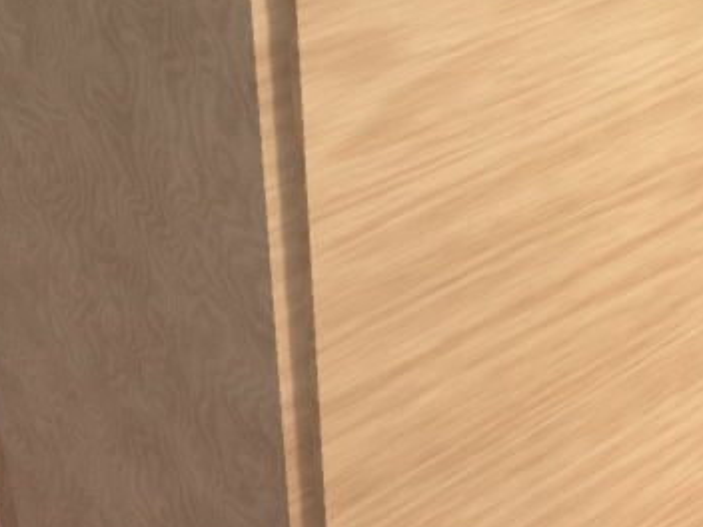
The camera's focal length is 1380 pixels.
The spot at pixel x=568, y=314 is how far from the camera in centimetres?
Estimated at 37.8 centimeters.
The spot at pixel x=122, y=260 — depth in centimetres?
36.3 centimeters from the camera.
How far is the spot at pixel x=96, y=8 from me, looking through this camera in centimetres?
I'd say 32.2 centimeters.
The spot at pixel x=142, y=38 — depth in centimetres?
31.0 centimeters or so.
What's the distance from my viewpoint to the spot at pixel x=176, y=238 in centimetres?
Estimated at 33.3 centimeters.
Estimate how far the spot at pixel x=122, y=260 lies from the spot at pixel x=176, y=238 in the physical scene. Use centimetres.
3.5 centimeters
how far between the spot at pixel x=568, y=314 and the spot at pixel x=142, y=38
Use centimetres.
I get 14.2 centimeters.
